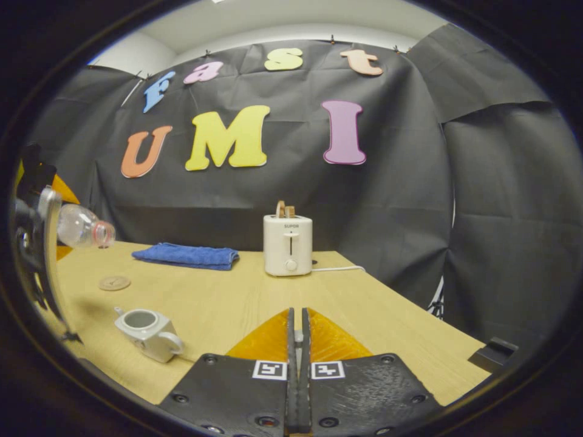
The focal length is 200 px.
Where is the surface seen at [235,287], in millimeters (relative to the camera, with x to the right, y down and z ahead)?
(-131, 179, 424)

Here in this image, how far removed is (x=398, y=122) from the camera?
0.650 m

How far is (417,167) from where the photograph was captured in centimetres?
63.9

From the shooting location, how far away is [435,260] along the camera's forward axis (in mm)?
613

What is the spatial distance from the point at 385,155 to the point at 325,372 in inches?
31.72

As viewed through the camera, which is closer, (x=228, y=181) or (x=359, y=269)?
(x=359, y=269)

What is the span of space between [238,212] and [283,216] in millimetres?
221

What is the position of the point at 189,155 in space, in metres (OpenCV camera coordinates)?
(-0.436, -0.321, 0.749)

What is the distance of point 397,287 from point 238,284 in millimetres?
621

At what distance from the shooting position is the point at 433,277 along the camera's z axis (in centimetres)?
61.4

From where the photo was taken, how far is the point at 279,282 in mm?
474

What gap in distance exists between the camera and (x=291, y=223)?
0.518m

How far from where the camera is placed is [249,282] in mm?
465

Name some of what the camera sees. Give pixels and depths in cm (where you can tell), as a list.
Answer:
- wooden table (226,303): 33.7 cm
- bottle (83,227)
- folded blue cloth (186,255): 56.8 cm
- white toaster (288,244): 51.6 cm

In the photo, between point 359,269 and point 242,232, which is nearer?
point 359,269

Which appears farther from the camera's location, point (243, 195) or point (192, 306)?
point (243, 195)

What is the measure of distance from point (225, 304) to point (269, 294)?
0.104 m

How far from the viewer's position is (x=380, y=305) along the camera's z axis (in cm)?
32.2
